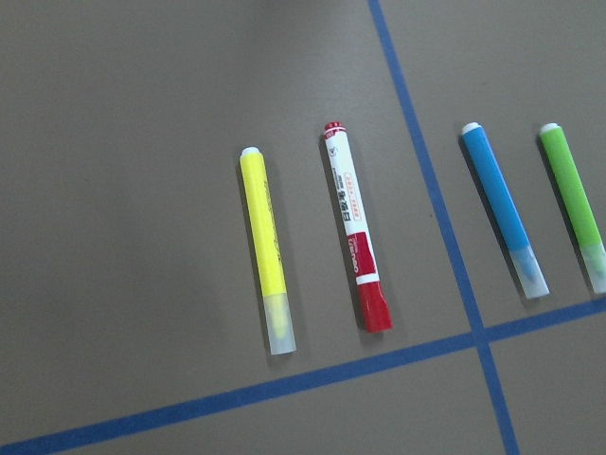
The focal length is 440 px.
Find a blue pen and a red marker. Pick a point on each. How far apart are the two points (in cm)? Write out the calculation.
Blue pen: pixel (533, 283), depth ≈ 31.5 cm
Red marker: pixel (377, 318), depth ≈ 28.7 cm
Offset in the image plane ≈ 11.8 cm
Depth offset = 31.5 − 28.7 = 2.8 cm
Straight-line distance = √(offset in the image plane² + depth offset²) = √(11.8² + 2.8²) = 12.1 cm
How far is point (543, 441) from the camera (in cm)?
29.9
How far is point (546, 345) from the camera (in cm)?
31.4
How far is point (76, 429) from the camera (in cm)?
24.6
